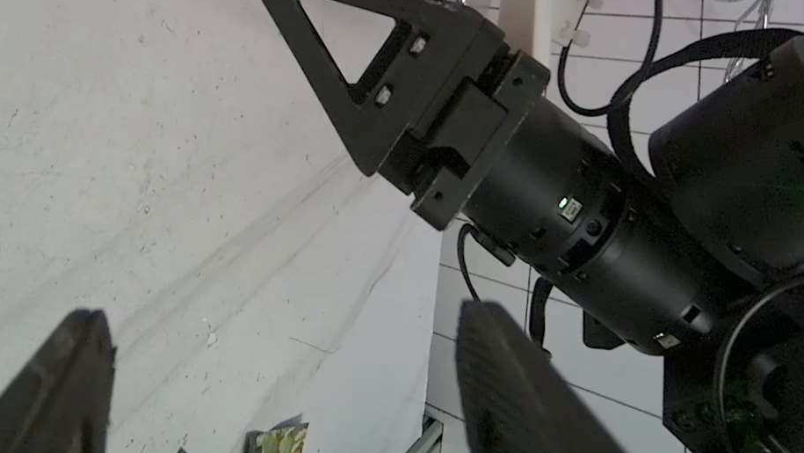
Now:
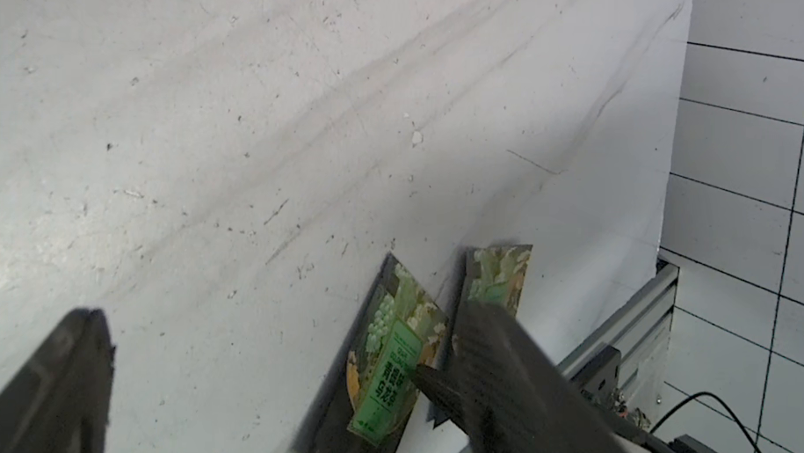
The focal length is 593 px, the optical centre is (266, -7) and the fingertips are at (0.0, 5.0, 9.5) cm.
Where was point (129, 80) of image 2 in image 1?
out of view
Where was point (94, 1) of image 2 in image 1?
out of view
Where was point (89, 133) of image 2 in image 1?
out of view
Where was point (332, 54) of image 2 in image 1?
[146, 277]
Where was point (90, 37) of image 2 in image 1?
out of view
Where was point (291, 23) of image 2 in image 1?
[114, 256]
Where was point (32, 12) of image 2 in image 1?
out of view
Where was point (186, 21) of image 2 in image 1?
[28, 268]
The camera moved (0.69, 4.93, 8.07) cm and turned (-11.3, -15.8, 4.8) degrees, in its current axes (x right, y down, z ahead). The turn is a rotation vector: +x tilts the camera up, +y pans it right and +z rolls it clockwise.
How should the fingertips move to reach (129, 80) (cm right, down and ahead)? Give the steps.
Same point in image 1: out of view, so can't triangulate
Depth ≈ 17.7 cm
Right of the camera ≈ -4.1 cm
Down from the camera ≈ 2.4 cm
From the fingertips = (right, down, depth) - fingertips = (-4.1, 2.4, 17.7) - (0.0, 5.0, 9.5) = (-4.1, -2.6, 8.2) cm
Would closing now pinch that exact spot? no
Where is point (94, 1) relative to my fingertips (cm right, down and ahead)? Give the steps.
Same point in image 1: out of view, so can't triangulate
Depth ≈ 16.7 cm
Right of the camera = (x - centre x) × depth / focal length = (94 - 266) × 16.7 / 593 = -4.8 cm
Down from the camera = (y - centre y) × depth / focal length = (1 - (-7)) × 16.7 / 593 = 0.2 cm
From the fingertips = (right, down, depth) - fingertips = (-4.8, 0.2, 16.7) - (0.0, 5.0, 9.5) = (-4.8, -4.8, 7.2) cm
Would closing now pinch that exact spot? no
